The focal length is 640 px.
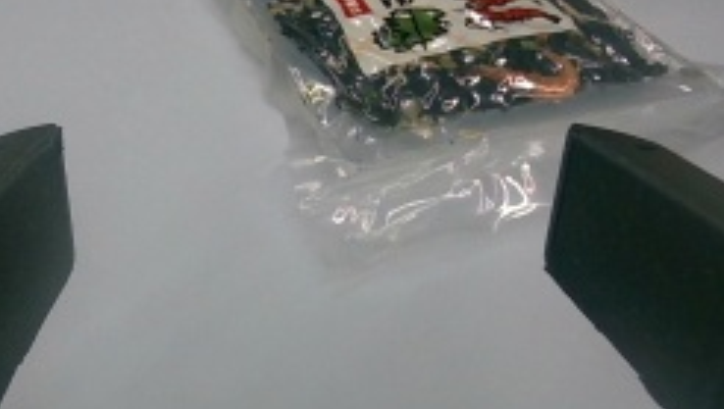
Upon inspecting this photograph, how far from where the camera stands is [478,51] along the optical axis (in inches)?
10.67

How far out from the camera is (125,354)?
0.577 ft

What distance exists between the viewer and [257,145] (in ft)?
0.80

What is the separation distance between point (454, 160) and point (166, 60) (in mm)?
137

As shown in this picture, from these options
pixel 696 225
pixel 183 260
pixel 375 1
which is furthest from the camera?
pixel 375 1

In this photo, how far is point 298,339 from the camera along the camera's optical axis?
0.18 meters

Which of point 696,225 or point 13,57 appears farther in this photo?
point 13,57

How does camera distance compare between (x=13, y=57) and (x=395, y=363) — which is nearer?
(x=395, y=363)

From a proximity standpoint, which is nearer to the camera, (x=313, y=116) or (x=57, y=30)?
(x=313, y=116)

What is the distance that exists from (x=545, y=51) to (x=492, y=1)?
0.126 ft

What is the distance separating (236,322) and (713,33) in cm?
27.0

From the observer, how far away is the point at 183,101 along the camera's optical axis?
26.0cm

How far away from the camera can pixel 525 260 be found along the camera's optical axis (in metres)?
0.21

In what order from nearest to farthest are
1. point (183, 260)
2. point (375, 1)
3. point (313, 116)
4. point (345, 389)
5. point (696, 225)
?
point (696, 225)
point (345, 389)
point (183, 260)
point (313, 116)
point (375, 1)

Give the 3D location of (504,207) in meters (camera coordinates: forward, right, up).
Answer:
(0.229, 0.048, -0.001)

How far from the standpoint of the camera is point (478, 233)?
220mm

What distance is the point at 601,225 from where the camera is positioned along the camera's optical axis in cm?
9.7

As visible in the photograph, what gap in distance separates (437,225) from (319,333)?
0.193 ft

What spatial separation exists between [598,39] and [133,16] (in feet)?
0.71

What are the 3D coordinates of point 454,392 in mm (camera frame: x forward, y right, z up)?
(178, 24, -50)

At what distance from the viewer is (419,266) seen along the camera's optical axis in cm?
20.8

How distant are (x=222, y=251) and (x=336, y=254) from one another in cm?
3.7

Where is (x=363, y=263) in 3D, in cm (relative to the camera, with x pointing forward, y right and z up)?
(20.7, 0.0, -1.9)
